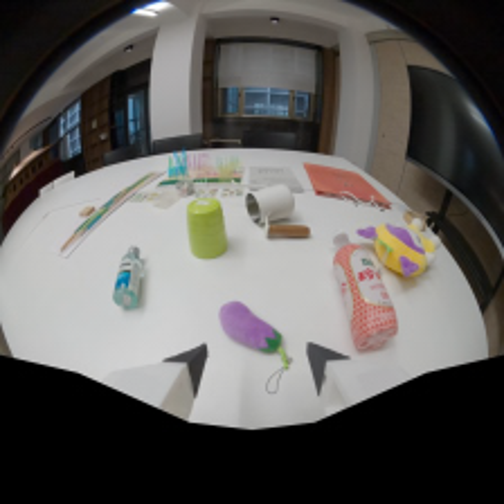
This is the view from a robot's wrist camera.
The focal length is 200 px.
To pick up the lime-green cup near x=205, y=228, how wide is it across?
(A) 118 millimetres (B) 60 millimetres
(B) 60 millimetres
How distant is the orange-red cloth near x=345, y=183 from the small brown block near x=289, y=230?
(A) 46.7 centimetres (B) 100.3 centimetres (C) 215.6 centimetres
(A) 46.7 centimetres
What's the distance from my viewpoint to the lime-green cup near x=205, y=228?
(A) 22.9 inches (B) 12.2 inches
(B) 12.2 inches
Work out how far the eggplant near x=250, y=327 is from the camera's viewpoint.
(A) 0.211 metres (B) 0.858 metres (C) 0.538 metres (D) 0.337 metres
(A) 0.211 metres
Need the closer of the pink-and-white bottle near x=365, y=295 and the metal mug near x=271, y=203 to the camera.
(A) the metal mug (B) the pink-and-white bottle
(B) the pink-and-white bottle
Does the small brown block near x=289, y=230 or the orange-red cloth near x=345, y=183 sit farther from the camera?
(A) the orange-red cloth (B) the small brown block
(A) the orange-red cloth
